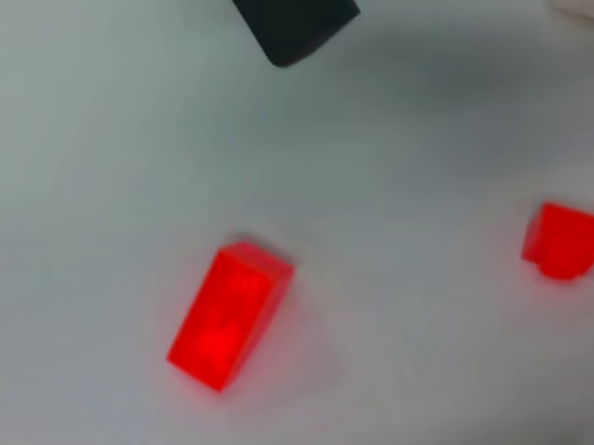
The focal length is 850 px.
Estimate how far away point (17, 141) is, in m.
0.244
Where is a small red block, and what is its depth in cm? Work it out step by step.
Pixel: (246, 282)
Endpoints: (195, 378), (262, 250)
Apparent size = √((262 − 195)² + (378 − 250)²) = 144 px
Actual size ≈ 3.7 cm
Depth = focal length × actual size ÷ apparent size = 850 × 3.7 ÷ 144 = 21.8 cm
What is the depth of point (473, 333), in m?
0.208
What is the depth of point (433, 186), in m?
0.227
